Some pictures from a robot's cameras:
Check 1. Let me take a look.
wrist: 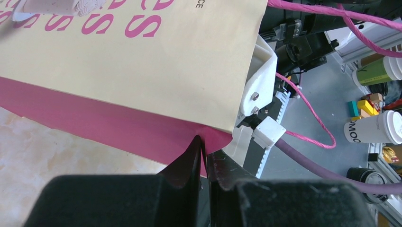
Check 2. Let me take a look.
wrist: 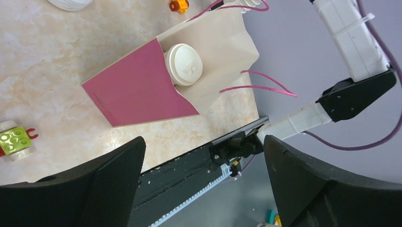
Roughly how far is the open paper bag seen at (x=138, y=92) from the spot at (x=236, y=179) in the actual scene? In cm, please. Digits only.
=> 53.1
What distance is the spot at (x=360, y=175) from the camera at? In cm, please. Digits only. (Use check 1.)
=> 54.2
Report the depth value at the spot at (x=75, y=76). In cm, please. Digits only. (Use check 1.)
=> 12.3
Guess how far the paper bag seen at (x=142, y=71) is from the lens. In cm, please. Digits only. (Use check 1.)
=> 11.5
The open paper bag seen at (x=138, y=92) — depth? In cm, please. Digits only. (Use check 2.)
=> 30.1
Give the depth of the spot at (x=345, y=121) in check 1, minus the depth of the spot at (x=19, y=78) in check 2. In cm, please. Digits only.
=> 28.9
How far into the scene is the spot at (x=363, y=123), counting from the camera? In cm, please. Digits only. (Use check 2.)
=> 69.8
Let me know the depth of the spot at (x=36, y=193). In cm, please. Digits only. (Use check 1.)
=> 24.1
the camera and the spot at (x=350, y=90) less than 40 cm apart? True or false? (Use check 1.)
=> False
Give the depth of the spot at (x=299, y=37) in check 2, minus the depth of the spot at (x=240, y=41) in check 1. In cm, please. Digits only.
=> 65.6
